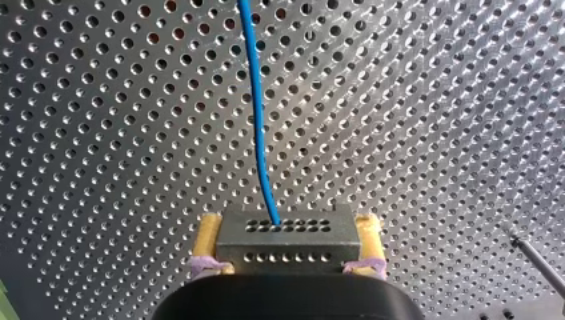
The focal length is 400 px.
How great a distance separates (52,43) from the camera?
0.306 metres

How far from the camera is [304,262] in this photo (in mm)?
114

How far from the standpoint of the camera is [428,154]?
377 mm

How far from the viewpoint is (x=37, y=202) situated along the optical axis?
0.372 meters

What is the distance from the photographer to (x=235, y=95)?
0.336m

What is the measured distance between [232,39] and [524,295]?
1.466 feet

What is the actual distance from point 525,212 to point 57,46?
1.530 ft

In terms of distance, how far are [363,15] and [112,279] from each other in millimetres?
354

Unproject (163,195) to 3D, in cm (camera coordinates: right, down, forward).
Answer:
(-11.4, 2.3, 37.8)

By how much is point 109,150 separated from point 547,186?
42.2cm

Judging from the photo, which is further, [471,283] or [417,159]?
[471,283]

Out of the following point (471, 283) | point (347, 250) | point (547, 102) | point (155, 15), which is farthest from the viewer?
point (471, 283)

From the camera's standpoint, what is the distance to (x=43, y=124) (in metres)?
0.339

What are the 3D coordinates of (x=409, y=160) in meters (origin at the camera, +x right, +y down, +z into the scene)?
(0.119, -0.010, 0.379)

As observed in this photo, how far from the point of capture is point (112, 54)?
12.34 inches

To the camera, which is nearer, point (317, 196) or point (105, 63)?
point (105, 63)

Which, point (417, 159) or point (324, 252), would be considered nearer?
point (324, 252)

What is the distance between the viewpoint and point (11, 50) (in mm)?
307

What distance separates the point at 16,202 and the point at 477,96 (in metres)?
0.428

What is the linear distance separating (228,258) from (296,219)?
23 mm

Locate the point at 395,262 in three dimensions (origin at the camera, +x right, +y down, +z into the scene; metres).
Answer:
(0.122, 0.100, 0.441)

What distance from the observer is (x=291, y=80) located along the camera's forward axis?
0.334 metres

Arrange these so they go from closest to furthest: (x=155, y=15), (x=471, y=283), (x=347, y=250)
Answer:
(x=347, y=250), (x=155, y=15), (x=471, y=283)
